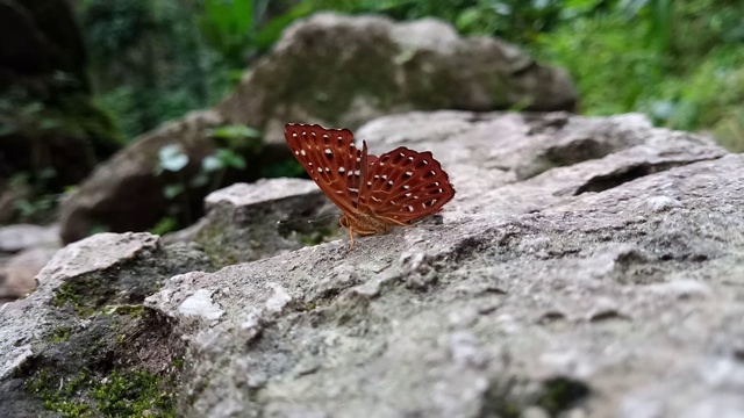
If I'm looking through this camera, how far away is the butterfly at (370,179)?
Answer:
approximately 16.5 cm
